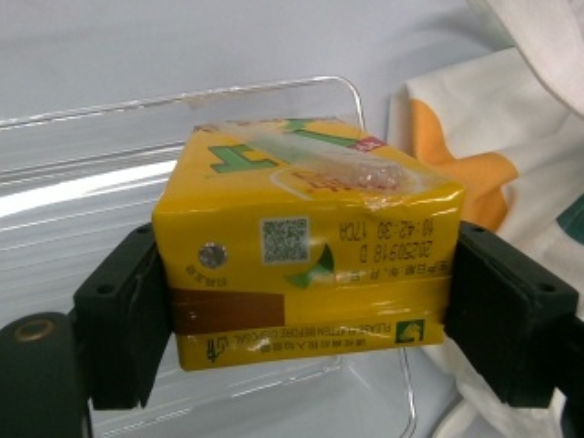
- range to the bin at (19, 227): 0.197 meters.
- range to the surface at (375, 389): 0.255 meters.
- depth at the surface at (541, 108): 0.252 meters.
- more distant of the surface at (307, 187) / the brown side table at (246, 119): Not in view.
